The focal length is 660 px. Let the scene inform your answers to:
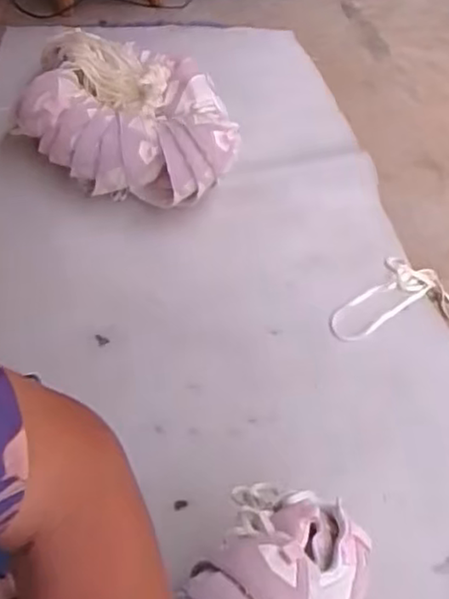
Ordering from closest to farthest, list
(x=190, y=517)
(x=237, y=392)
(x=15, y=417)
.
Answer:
(x=15, y=417) < (x=190, y=517) < (x=237, y=392)

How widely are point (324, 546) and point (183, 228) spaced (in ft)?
2.07

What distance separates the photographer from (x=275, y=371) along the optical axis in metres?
1.08

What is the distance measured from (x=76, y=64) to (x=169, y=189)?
0.31m

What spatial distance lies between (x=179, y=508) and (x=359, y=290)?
48.2cm

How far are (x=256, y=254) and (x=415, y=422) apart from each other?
38.1 centimetres

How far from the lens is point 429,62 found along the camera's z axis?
164.4cm

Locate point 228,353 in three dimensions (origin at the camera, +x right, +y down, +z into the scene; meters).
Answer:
(0.005, 0.080, 1.085)

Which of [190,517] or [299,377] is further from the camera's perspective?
[299,377]

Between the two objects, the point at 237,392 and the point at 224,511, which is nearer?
the point at 224,511

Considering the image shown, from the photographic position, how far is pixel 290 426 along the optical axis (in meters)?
1.04

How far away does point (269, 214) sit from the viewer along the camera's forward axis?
127.3 centimetres

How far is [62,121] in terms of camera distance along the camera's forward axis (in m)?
1.14

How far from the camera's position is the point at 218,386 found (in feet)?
3.45

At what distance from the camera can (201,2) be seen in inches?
65.84

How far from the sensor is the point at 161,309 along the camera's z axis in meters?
1.11

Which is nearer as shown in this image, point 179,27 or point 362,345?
point 362,345

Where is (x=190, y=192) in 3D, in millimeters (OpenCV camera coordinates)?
(-62, -200, 1194)

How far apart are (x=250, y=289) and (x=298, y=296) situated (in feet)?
0.28

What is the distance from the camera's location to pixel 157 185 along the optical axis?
3.988 ft

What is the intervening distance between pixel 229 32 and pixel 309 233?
0.70 m

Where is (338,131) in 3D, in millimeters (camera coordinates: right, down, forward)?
(260, -382, 1448)

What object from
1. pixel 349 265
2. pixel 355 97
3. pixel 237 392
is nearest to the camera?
pixel 237 392
